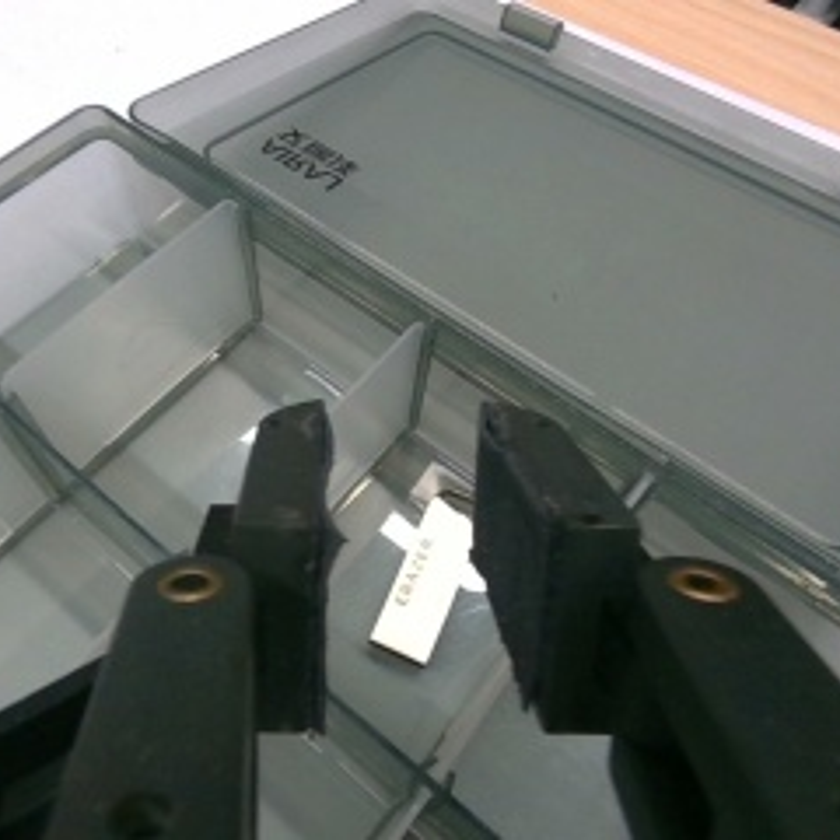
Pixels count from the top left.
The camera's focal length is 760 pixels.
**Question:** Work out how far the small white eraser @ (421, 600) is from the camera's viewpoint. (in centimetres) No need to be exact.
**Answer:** 15 cm.

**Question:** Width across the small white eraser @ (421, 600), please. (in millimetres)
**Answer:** 13 mm.

